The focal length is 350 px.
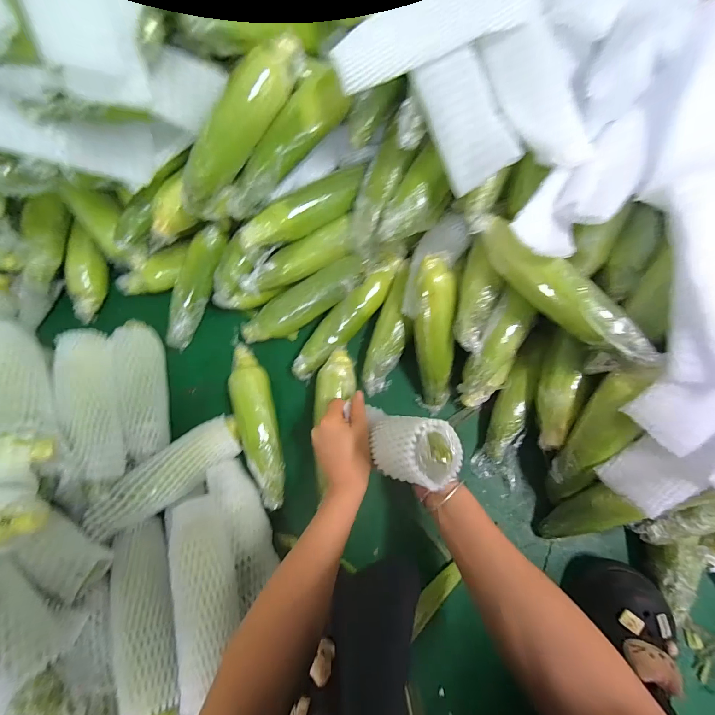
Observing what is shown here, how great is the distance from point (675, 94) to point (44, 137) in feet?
2.212

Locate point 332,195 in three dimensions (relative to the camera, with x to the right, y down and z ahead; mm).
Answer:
(-35, -228, 496)

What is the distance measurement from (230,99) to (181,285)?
0.263m

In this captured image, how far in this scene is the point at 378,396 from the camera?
0.556m

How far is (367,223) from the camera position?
473mm

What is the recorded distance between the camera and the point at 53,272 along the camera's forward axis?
0.570m

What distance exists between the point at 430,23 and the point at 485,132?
0.449ft

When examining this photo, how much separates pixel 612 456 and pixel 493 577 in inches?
8.14

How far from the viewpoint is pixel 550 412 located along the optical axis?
45.2cm

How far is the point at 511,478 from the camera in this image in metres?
0.496

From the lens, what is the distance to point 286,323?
54.6 centimetres

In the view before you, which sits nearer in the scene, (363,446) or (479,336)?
(363,446)

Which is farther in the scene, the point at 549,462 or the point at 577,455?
the point at 549,462

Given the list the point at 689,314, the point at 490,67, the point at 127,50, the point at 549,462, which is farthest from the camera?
the point at 549,462

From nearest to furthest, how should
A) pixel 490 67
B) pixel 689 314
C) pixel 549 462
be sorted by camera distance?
pixel 689 314 < pixel 490 67 < pixel 549 462

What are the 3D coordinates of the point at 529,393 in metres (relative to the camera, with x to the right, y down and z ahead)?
(0.238, 0.051, 0.484)

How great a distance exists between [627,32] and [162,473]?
713 millimetres

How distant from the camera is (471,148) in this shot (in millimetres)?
395

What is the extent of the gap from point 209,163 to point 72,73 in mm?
139

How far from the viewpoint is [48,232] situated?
1.816ft

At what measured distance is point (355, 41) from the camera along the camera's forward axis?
38.1 cm

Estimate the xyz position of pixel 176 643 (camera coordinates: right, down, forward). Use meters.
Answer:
(-0.197, 0.311, 0.375)

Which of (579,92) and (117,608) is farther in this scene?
(117,608)
